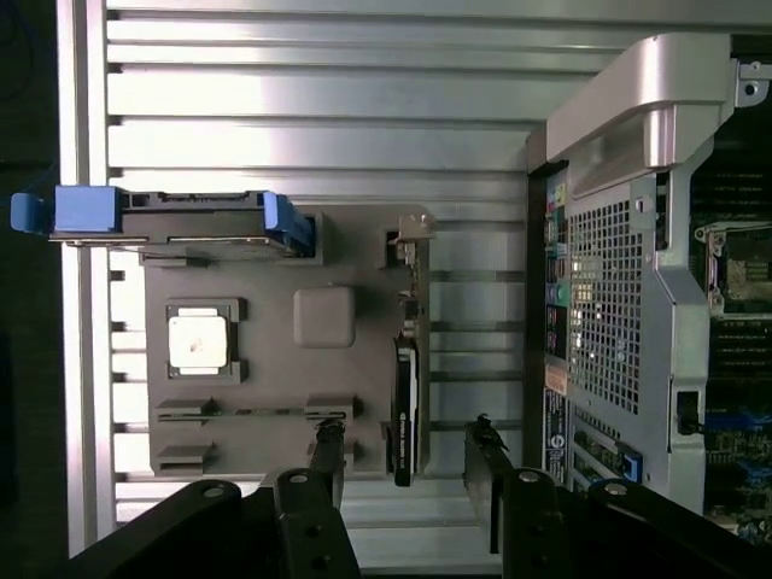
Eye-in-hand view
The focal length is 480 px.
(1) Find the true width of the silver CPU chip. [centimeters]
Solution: 4.2 centimetres.
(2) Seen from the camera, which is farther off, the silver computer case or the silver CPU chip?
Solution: The silver CPU chip.
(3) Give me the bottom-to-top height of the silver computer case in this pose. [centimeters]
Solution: 16.8 centimetres.
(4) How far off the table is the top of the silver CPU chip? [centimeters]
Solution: 2.4 centimetres.
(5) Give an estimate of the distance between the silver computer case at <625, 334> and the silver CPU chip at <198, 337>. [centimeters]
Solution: 28.2 centimetres.
